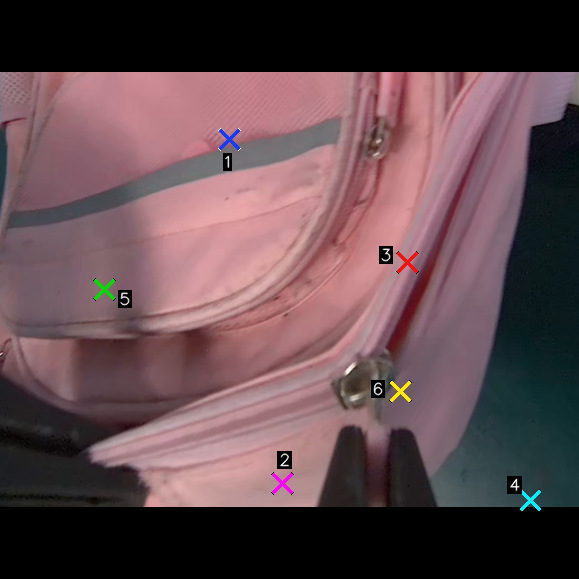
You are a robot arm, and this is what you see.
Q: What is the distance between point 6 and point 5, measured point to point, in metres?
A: 0.110 m
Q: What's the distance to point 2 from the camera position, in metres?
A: 0.120 m
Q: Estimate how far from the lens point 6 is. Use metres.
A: 0.110 m
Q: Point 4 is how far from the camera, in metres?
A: 0.239 m
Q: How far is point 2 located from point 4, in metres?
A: 0.182 m
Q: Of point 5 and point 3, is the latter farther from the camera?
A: no
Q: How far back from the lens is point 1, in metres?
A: 0.152 m
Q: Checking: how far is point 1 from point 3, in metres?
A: 0.081 m
